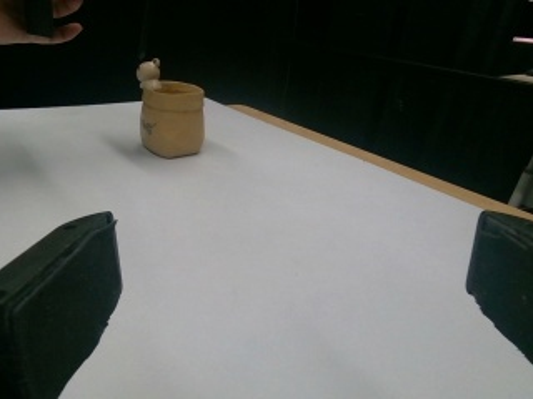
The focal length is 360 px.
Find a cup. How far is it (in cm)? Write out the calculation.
Position in the image: (172, 133)
Edge pixels: (142, 119), (204, 119)
Size in the image = 204 − 142 = 62 px
True size ≈ 7.2 cm
Distance from the camera = focal length × true size / size in the image = 360 × 7.2 / 62 = 41.8 cm
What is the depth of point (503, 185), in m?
1.866
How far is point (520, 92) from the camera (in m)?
0.977
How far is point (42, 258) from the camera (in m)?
0.065
